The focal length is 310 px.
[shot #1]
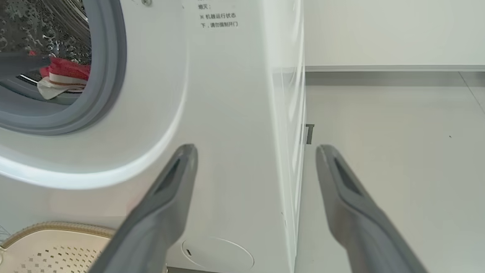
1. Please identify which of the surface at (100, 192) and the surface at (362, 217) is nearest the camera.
The surface at (362, 217)
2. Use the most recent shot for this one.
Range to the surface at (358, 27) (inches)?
~30 inches
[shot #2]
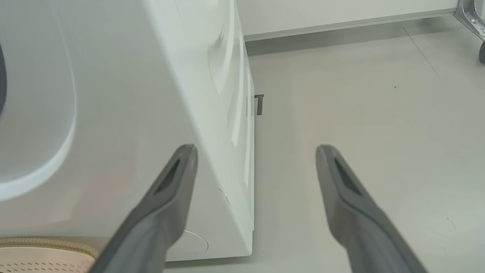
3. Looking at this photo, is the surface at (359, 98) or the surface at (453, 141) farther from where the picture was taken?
The surface at (359, 98)
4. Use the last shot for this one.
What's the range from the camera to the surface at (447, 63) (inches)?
~29 inches
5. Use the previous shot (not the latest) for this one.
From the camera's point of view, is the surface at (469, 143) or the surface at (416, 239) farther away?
The surface at (469, 143)
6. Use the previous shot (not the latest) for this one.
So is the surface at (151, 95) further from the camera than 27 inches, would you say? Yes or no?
No
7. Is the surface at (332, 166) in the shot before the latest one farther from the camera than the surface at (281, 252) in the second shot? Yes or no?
No
